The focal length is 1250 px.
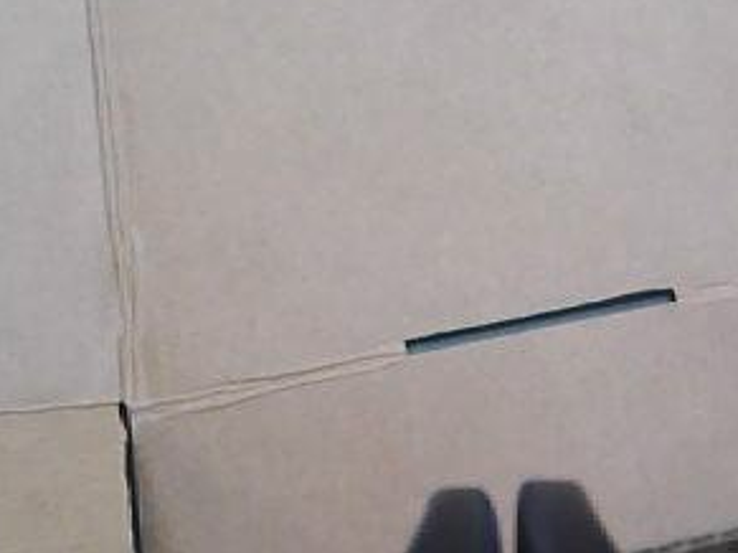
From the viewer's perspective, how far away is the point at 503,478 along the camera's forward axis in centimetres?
25.2

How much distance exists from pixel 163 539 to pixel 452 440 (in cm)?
6.1

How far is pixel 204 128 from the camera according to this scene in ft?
0.939

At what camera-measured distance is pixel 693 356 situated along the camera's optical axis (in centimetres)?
25.6

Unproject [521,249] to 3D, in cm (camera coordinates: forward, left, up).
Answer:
(26.8, -3.3, 0.6)

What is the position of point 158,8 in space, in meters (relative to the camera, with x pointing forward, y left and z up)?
(0.298, 0.049, 0.063)

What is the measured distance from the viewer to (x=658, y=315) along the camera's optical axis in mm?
260

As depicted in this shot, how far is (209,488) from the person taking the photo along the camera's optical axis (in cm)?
25.9

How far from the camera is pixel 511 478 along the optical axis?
0.252 metres

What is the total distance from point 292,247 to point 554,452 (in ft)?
0.236

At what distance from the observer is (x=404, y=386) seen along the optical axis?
0.857 ft

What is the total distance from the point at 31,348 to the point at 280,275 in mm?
54

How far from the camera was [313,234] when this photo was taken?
27.5 centimetres

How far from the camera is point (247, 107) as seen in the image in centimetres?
28.7

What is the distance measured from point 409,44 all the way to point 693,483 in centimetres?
11.7

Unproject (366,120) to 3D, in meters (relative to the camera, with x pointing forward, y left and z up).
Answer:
(0.283, 0.001, 0.035)

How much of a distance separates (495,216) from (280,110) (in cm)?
5.5

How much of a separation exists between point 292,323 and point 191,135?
51mm
